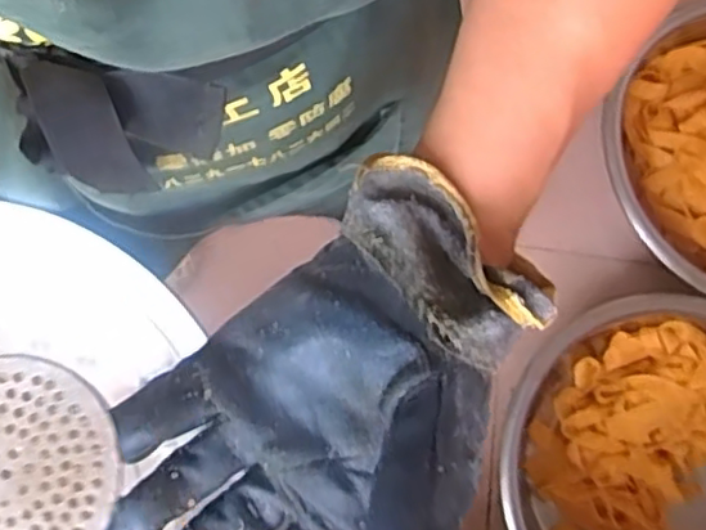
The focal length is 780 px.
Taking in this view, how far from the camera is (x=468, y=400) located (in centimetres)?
31.8

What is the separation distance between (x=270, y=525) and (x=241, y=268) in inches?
17.45

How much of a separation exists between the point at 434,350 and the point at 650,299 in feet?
3.64

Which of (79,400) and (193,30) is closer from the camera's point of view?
(193,30)

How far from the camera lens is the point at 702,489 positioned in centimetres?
138.3

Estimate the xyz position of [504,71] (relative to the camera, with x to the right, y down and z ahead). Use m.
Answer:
(0.068, -0.089, 0.351)

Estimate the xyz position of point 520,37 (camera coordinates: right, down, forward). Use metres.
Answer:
(0.074, -0.103, 0.348)

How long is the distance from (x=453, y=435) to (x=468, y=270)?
0.07 meters

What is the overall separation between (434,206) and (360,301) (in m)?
0.05

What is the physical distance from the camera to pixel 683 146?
1.35 metres

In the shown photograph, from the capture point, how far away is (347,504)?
0.35m

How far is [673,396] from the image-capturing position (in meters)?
1.31

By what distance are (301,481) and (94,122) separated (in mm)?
176

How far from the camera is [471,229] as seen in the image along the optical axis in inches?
13.41

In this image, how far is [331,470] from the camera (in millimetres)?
346

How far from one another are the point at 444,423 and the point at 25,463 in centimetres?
15.7

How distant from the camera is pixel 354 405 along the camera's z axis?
34.3 cm

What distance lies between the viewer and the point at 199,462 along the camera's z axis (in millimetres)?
345

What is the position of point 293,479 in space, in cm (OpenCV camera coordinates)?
(-2.7, 8.7, 34.3)
